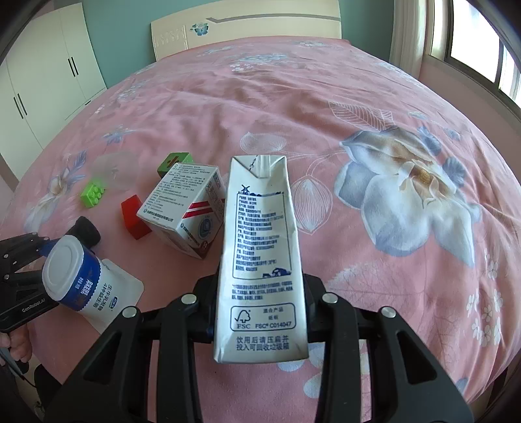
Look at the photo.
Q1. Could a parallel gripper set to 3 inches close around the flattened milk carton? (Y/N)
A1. Y

